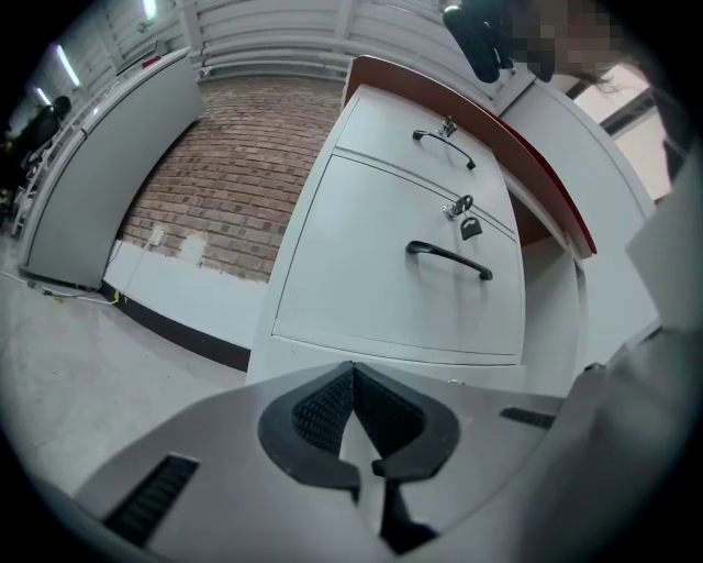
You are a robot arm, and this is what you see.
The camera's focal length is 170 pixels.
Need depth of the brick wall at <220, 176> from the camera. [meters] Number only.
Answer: 0.672
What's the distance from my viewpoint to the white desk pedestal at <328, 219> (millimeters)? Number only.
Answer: 136
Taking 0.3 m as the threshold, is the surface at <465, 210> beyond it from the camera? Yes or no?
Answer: No
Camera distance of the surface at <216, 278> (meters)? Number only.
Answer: 0.590
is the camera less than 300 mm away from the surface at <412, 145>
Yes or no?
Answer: Yes
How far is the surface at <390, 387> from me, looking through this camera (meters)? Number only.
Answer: 0.067
